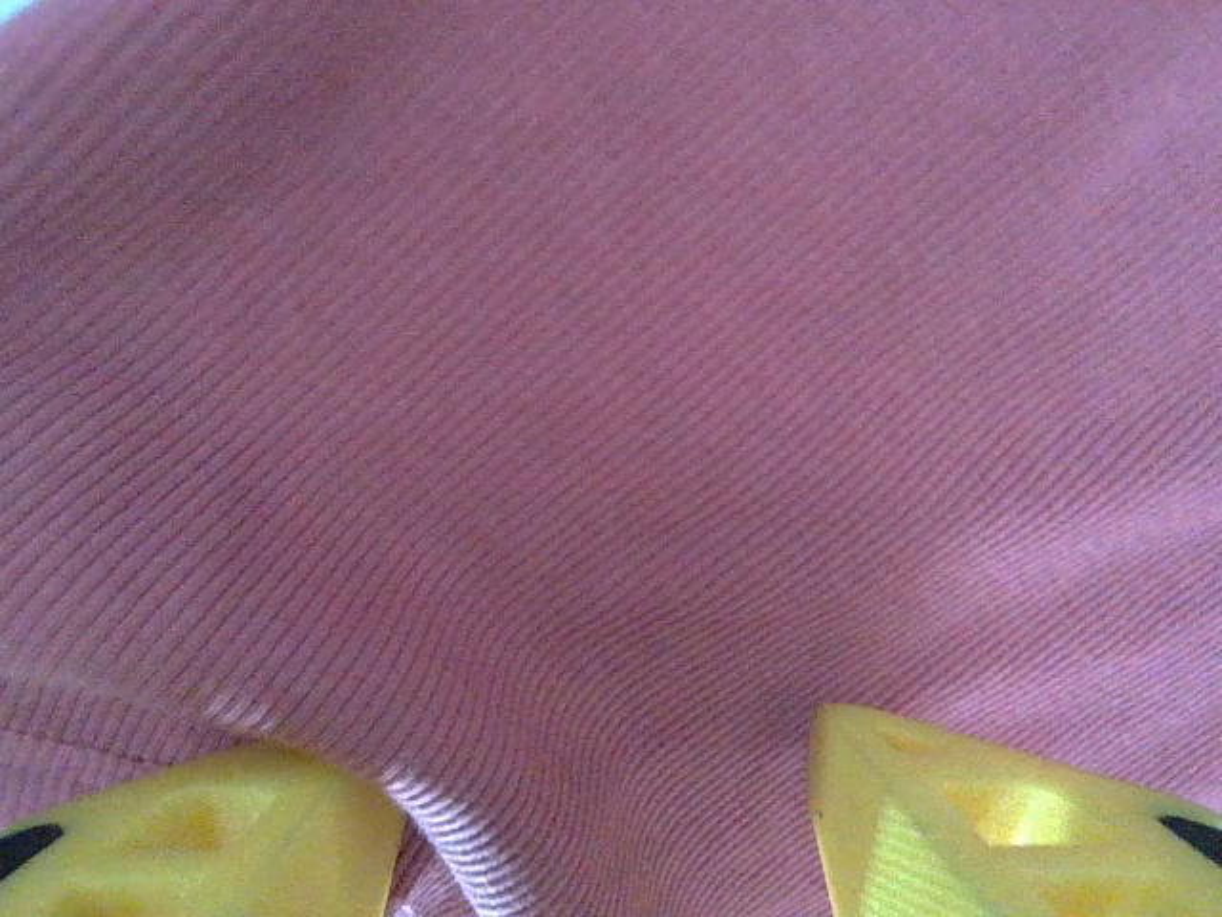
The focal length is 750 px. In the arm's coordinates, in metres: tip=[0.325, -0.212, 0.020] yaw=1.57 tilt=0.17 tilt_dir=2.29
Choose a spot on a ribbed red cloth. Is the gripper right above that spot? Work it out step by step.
Ribbed red cloth: at (527, 400)
Spot straight below the gripper: (606, 744)
Error right in the picture ~ -0.007 m
Error up in the picture ~ 0.045 m
Picture right, in the arm's axes = (cos(yaw), sin(yaw)) = (cos(1.57), sin(1.57)) = (0.001, 1.000)
Picture up, in the arm's axes = (-sin(yaw), cos(yaw)) = (-1.000, 0.001)
Move = error right * picture right + error up * picture up = -0.007 * (0.001, 1.000) + 0.045 * (-1.000, 0.001) = (-0.045, -0.007) m
Target = tip + move = (0.325, -0.212) + (-0.045, -0.007) = (0.280, -0.219) m
Distance to move = sqrt((-0.045)**2 + (-0.007)**2) = 0.046 m
Lined up (within 0.02 m)? 0.046 >= 0.02, so no
